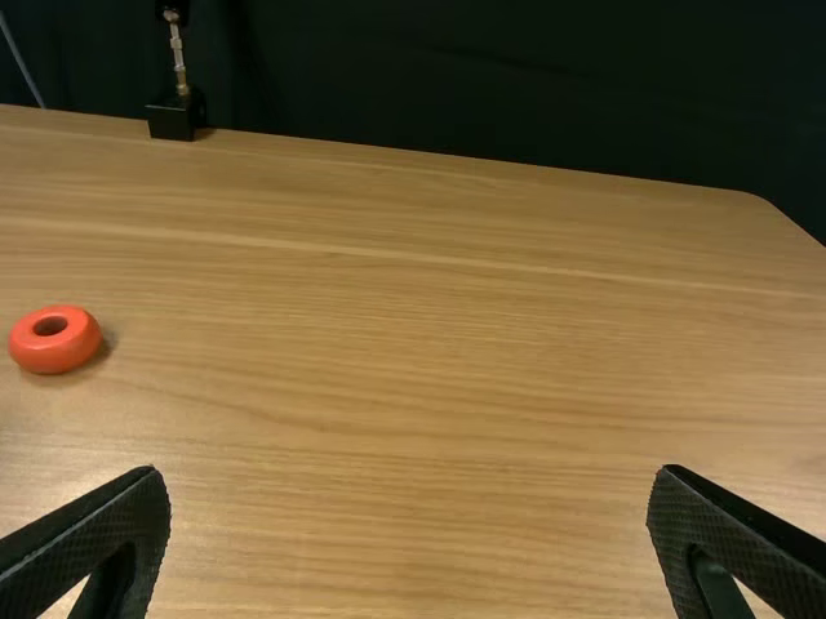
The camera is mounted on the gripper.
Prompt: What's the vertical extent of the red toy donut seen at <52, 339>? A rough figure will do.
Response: Its top is 20 millimetres up.

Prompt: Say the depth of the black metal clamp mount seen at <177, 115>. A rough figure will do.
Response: Its depth is about 527 millimetres.

